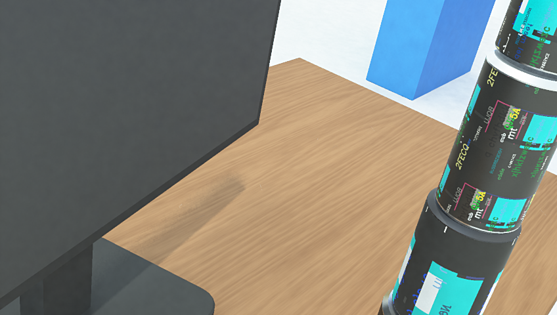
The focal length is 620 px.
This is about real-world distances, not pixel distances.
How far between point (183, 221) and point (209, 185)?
8.3cm

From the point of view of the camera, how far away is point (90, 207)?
0.472 meters

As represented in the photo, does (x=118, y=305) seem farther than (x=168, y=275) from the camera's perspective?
No

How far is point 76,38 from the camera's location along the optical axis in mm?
388

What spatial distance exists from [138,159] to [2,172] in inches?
5.74

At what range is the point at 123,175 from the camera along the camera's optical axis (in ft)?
1.635

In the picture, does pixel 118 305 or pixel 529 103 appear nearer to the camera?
pixel 529 103

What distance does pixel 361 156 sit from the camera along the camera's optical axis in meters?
0.901

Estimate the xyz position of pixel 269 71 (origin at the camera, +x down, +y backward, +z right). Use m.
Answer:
(-0.153, -1.112, -0.016)

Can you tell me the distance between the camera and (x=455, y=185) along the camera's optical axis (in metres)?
0.449

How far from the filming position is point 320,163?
0.863 metres

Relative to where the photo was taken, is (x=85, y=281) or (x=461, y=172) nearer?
(x=461, y=172)

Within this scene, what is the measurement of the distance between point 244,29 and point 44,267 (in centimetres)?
28.4

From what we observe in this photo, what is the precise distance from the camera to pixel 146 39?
0.457 metres

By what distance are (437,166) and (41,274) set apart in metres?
0.624

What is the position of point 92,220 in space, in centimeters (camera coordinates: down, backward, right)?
(4.9, -48.1, -14.4)

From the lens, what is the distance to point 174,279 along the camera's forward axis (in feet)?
1.965

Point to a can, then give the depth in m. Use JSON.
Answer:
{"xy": [500, 148], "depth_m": 0.417}
